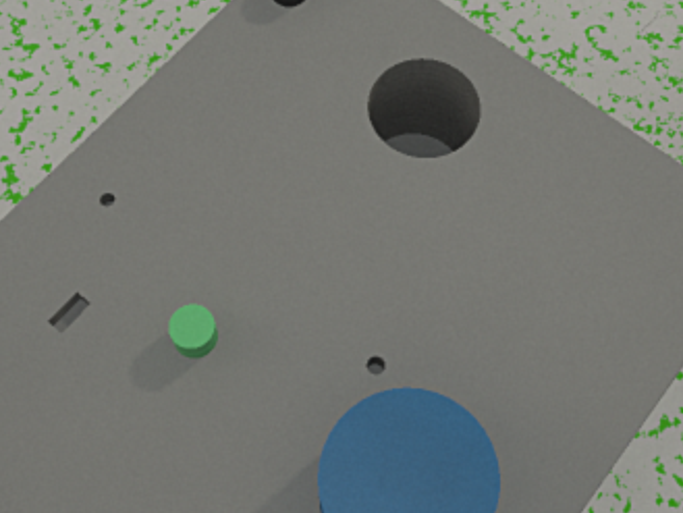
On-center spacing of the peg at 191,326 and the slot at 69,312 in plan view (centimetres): 3.5
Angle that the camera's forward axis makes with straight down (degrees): 21
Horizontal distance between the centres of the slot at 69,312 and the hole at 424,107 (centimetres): 11.8
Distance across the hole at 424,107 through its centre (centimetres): 3.4
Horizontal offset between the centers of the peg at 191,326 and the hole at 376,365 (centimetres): 4.9
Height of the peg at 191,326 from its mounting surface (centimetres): 0.9
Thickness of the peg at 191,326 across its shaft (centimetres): 1.2
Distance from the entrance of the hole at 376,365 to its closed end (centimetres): 0.8
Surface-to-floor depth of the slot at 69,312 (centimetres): 0.5
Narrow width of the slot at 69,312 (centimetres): 0.5
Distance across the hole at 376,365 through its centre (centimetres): 0.5
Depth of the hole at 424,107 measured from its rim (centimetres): 4.9
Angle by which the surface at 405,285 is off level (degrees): 0
